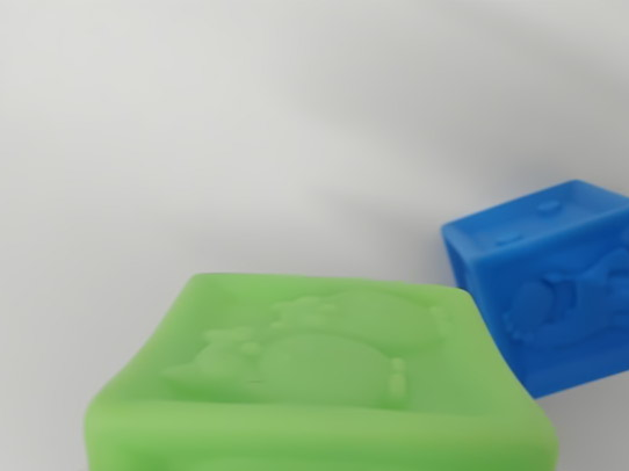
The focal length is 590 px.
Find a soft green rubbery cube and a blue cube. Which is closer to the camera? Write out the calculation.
Soft green rubbery cube: pixel (352, 457), depth ≈ 7.1 cm
Blue cube: pixel (555, 263), depth ≈ 17.6 cm
Comparison: 7.1 < 17.6
Answer: soft green rubbery cube
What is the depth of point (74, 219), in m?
0.217
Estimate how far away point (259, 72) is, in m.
0.203
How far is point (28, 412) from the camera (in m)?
0.238
